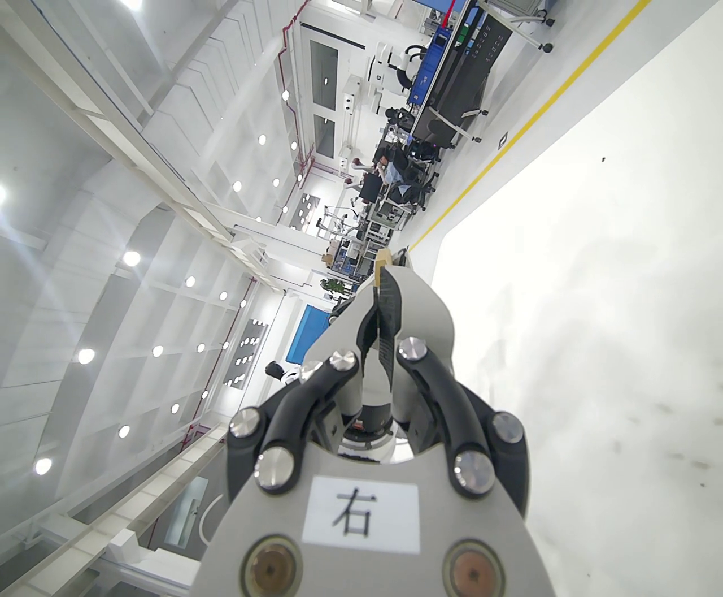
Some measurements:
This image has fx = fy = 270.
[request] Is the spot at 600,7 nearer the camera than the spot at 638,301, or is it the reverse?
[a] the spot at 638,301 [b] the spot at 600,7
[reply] a
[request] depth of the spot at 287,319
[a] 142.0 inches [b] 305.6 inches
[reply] b
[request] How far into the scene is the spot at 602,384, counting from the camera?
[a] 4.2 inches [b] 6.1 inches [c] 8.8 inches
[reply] c
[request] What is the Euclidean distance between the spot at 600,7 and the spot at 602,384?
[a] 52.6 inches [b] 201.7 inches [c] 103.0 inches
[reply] c
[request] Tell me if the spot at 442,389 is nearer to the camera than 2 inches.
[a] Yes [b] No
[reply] b
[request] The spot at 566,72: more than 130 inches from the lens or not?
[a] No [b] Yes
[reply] a
